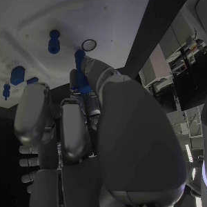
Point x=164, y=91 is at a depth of 1.45 m.
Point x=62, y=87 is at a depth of 0.24 m.
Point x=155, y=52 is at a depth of 1.29 m.
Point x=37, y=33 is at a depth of 0.08 m.
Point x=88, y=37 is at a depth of 0.12 m.
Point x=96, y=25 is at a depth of 0.10 m.
